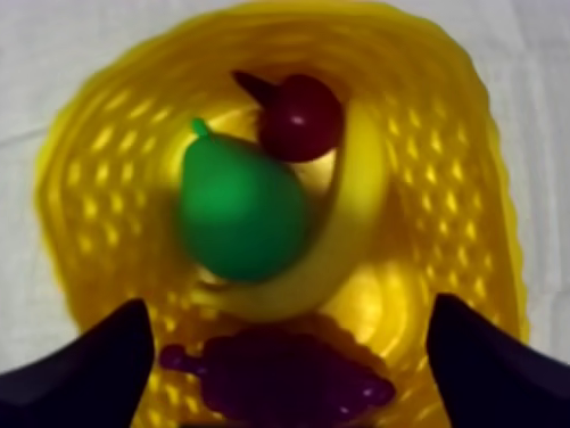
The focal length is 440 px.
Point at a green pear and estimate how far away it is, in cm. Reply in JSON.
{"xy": [240, 210], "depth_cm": 20.1}
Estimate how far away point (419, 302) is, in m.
0.26
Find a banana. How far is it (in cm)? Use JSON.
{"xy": [339, 232], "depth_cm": 23.1}
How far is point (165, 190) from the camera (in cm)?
23.5
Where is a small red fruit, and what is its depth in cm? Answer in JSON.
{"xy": [303, 117], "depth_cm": 21.0}
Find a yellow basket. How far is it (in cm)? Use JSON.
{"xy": [482, 171], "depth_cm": 17.5}
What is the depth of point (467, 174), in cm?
19.0
